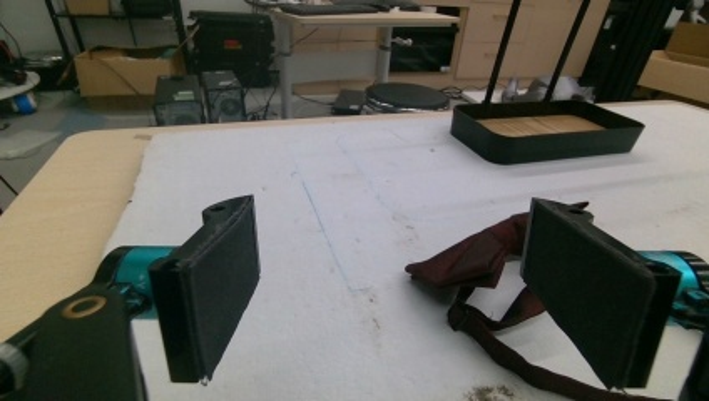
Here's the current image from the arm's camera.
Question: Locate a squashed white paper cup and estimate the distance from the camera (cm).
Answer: Not in the image

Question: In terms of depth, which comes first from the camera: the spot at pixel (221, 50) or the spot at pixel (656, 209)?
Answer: The spot at pixel (656, 209)

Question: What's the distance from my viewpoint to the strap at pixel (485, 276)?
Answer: Around 18.6 cm

